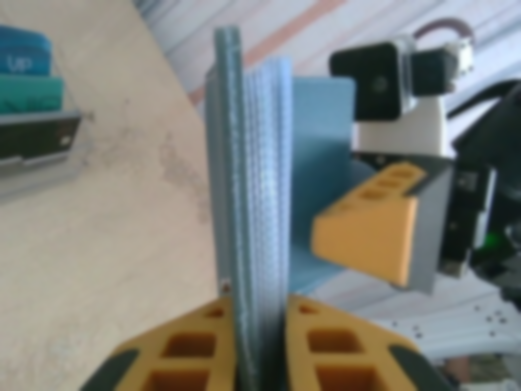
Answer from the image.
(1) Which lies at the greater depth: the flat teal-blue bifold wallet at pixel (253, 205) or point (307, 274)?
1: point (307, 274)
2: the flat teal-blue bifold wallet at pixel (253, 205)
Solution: 1
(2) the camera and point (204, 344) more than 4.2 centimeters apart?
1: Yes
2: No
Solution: 1
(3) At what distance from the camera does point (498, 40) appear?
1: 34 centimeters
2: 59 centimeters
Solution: 2
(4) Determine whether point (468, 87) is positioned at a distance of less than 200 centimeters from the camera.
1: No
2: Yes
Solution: 2
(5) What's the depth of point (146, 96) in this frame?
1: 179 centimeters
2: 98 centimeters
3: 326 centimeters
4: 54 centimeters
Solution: 4
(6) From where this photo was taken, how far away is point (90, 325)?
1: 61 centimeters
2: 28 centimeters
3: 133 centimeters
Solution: 2
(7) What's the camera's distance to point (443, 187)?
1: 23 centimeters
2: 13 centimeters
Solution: 2
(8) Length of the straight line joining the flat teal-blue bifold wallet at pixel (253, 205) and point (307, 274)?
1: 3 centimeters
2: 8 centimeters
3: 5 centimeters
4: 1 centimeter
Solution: 2
